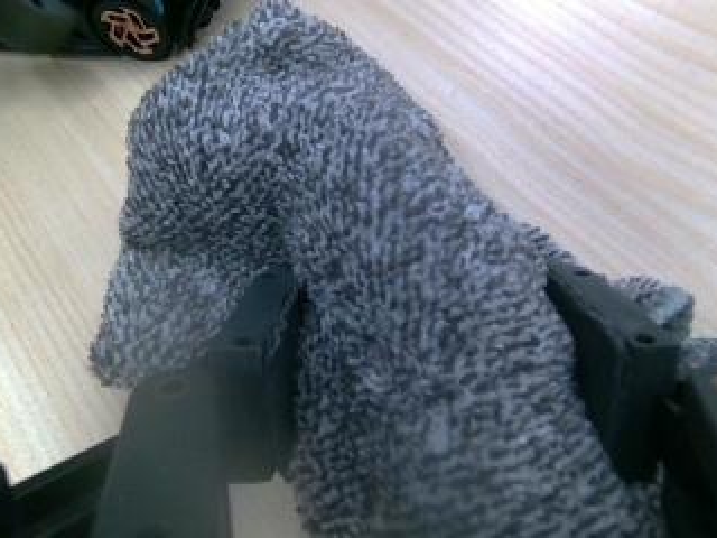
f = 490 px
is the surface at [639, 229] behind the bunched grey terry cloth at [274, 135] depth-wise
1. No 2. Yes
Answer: 2
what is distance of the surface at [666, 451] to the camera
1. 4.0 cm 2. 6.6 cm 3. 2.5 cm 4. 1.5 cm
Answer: 2
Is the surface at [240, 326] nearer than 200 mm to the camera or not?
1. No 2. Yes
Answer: 2
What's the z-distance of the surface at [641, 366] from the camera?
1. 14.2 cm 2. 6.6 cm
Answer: 2
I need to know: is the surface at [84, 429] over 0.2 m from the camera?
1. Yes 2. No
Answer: 2
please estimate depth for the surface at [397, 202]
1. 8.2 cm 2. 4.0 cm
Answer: 1
